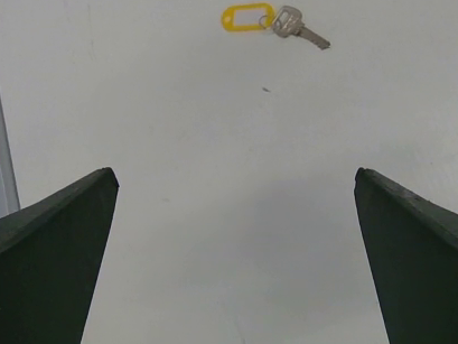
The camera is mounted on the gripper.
Query: Please say distance from gripper finger tip until the yellow tag at pixel (248, 17). I need it in cm.
Result: 24.7
